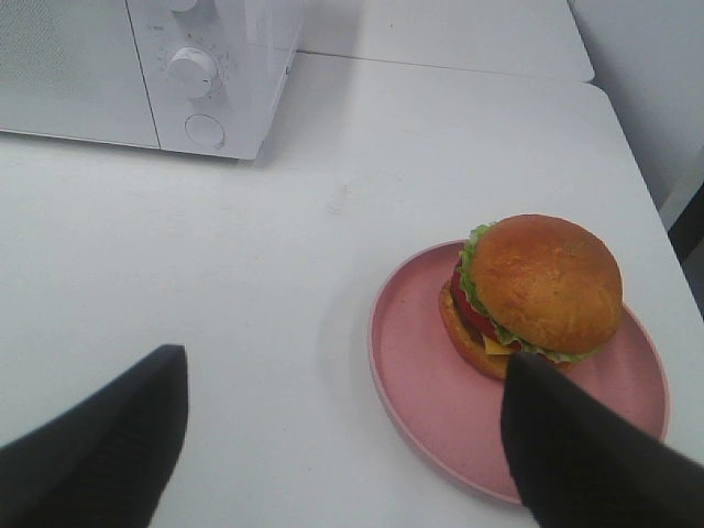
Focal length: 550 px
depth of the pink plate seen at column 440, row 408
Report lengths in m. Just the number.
0.368
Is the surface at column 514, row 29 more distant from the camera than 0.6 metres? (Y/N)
Y.
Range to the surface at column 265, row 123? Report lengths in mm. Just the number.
525
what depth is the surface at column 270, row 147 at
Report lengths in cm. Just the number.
55.4
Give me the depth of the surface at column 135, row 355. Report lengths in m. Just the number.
0.389
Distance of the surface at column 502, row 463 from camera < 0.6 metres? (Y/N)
Y.
